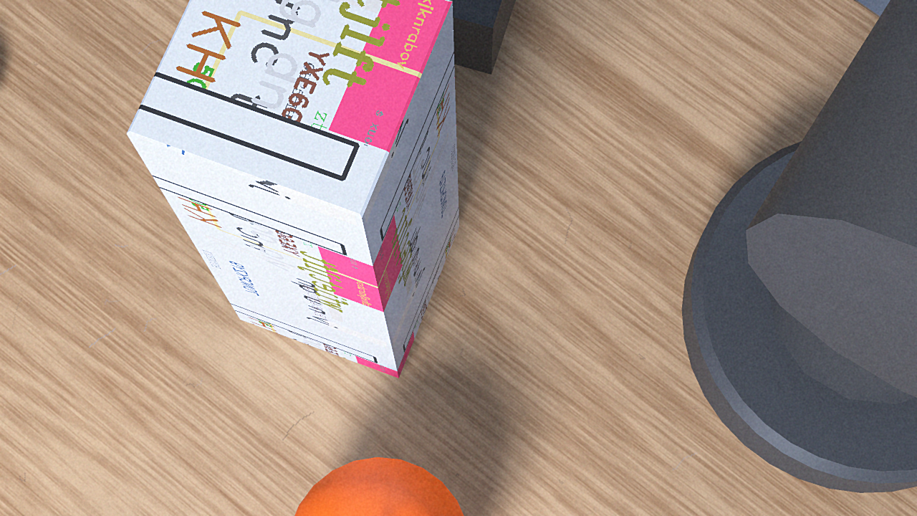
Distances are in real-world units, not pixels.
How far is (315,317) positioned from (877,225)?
236 mm

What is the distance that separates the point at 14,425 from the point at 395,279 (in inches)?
7.74

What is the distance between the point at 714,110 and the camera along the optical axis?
0.637 meters

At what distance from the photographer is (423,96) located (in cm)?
42.9

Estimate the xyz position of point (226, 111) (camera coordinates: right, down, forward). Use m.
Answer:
(-0.064, -0.041, 0.412)

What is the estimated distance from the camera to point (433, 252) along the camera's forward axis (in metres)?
0.571

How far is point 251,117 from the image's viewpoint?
41.1cm

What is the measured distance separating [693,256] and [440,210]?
113mm

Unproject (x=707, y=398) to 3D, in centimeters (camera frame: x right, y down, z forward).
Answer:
(10.0, 5.6, 59.5)

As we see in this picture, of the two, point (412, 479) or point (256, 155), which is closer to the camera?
point (256, 155)

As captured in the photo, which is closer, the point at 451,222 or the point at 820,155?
the point at 820,155

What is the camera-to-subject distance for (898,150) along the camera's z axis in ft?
1.274

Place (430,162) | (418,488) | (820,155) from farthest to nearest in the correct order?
(418,488)
(430,162)
(820,155)

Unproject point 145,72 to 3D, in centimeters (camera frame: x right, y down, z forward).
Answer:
(-13.6, -8.0, 64.4)

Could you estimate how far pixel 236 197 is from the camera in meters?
0.431

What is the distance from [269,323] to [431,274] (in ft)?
0.224

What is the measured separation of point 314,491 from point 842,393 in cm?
20.2

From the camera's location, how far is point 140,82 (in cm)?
64.3

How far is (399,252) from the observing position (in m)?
0.489

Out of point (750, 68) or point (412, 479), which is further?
point (750, 68)

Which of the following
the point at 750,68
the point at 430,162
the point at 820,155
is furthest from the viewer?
the point at 750,68

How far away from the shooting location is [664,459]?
1.949 feet

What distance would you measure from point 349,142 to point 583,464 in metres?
0.232
